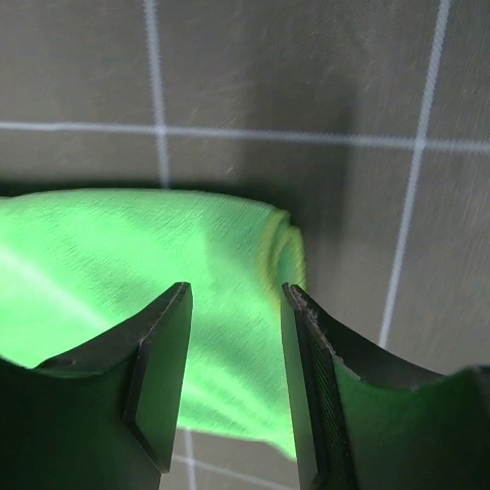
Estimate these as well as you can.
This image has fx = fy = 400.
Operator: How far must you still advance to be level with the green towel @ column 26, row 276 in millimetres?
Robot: 35 millimetres
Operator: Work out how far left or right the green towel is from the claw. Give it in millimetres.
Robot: left by 107 millimetres
